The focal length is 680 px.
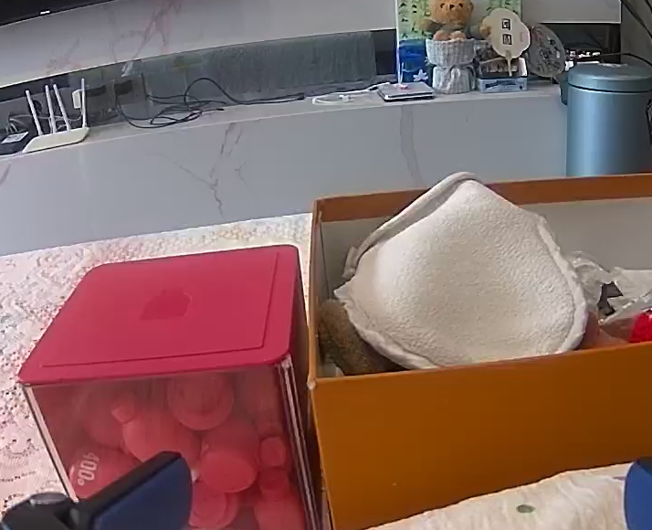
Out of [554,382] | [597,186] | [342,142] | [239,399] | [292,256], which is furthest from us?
[342,142]

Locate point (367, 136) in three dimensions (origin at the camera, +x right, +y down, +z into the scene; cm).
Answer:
(11.1, -35.5, 187.3)

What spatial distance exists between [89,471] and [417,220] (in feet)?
0.754

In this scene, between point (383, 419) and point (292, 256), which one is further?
point (292, 256)

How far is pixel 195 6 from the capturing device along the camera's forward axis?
192.9cm

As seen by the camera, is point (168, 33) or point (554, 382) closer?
point (554, 382)

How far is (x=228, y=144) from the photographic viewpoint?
6.114ft

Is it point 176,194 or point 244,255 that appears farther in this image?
point 176,194

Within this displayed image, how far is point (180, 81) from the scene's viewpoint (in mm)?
2029

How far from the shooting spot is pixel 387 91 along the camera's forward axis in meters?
1.943

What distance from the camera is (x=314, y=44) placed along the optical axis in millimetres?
2003

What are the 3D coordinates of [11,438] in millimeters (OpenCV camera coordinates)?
(-219, 114, 425)

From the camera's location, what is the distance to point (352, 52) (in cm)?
201.9

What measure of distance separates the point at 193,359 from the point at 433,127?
168.8cm

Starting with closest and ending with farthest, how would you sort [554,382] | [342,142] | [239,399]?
1. [554,382]
2. [239,399]
3. [342,142]

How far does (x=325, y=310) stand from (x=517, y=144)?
168.8 centimetres

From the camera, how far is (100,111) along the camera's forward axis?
2.036m

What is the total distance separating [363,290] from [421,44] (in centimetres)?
179.3

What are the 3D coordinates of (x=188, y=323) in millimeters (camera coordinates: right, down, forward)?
(-61, 25, 298)

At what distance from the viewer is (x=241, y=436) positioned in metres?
0.271

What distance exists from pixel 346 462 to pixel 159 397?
0.079m

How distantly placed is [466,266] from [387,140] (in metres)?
1.570

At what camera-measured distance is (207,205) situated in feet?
6.313
